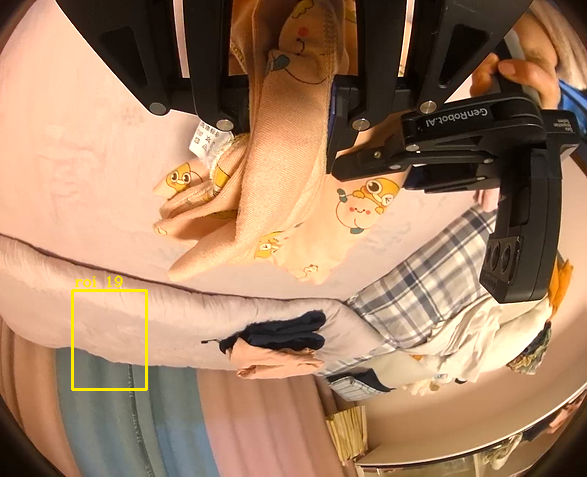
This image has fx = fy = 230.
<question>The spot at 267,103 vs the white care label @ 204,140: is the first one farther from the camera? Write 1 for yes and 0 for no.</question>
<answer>0</answer>
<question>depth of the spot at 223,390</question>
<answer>about 35.2 inches</answer>
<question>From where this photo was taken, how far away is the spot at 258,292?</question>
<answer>about 21.5 inches</answer>
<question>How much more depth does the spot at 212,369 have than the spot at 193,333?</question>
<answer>about 17.4 inches</answer>
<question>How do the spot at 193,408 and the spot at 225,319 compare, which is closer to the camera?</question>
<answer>the spot at 225,319</answer>
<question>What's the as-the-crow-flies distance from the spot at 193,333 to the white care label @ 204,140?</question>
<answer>about 21.4 inches</answer>
